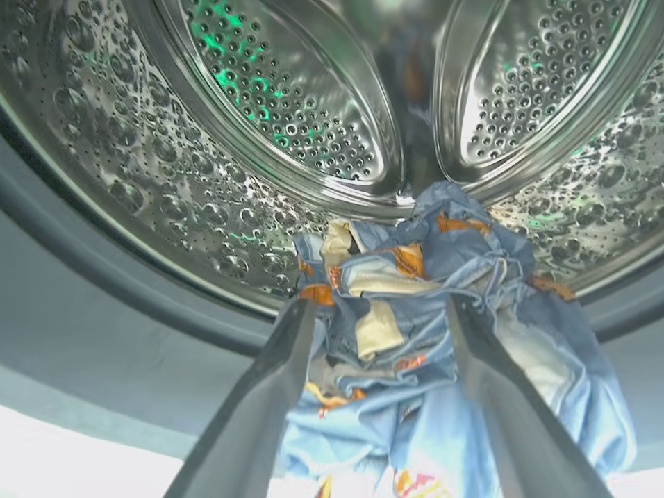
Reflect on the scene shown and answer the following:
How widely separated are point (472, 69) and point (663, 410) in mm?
349

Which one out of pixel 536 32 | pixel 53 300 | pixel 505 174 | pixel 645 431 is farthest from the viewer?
pixel 505 174

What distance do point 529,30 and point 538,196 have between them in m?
0.170

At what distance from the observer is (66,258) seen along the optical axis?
0.166 metres

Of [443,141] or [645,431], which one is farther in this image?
[443,141]

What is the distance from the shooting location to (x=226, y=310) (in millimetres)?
216

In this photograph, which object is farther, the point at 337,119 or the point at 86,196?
the point at 337,119

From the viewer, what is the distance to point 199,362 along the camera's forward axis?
185 millimetres

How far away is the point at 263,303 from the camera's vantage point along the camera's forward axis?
23.2 centimetres

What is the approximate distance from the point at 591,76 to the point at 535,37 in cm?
7.2

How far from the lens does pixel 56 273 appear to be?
0.160m

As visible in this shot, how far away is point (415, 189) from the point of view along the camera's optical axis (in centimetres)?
46.3

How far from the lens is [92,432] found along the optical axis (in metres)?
0.156

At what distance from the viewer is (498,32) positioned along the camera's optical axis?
32.3 centimetres

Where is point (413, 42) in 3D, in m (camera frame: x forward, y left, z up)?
(0.342, -0.084, 0.214)

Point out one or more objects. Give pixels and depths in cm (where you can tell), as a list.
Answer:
- washing machine [11,333]: 13.7 cm
- steel drum [102,172]
- clothes [428,276]

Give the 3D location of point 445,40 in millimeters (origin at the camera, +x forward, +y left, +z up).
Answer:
(335, -116, 214)
